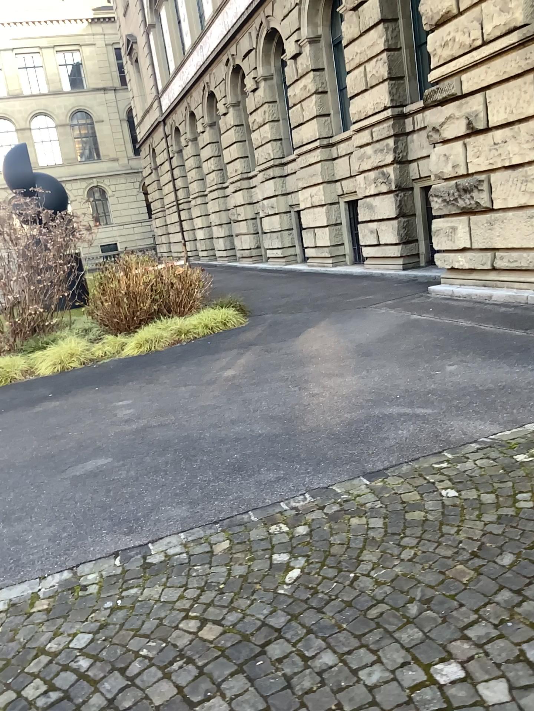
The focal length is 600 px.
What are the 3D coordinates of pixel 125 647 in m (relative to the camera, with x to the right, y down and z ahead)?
(-0.56, 1.19, 2.37)

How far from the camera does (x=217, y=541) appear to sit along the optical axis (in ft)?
10.0

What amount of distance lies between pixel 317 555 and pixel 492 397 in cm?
225

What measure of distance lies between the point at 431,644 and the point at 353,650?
27 cm

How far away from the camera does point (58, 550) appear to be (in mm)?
3250

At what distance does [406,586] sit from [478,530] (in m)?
0.53

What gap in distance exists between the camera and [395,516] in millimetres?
3000

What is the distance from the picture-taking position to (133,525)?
3.40m

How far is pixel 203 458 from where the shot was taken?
4230 mm

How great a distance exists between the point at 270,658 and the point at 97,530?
1.56 m

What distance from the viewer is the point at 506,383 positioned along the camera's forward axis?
4.63 metres

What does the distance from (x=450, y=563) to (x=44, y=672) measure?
1.69 m

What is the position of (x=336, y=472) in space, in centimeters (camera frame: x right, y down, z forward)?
(43, 76, 364)

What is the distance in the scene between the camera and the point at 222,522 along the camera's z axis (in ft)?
10.7

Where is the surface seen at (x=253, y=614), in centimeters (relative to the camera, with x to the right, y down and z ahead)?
(-5, 109, 244)

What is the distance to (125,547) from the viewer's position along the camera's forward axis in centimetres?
316

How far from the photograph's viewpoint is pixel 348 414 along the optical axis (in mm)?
4609
